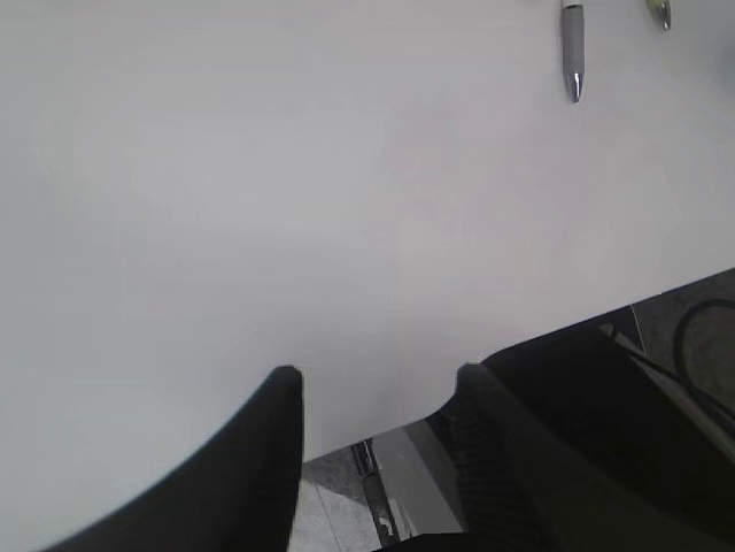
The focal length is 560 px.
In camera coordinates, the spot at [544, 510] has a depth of 69 millimetres.
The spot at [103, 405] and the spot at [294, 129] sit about 196 millimetres from each other.
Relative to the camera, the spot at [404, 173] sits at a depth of 344 millimetres.
